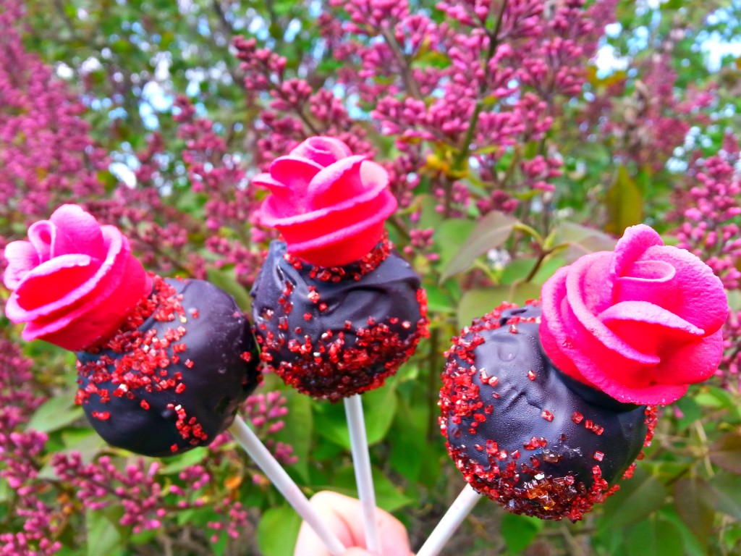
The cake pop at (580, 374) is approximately 0.036 m in width.
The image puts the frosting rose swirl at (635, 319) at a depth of 0.120 m.
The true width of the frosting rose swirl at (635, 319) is 0.032 m.
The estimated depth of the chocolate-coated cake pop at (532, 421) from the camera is 0.135 m.
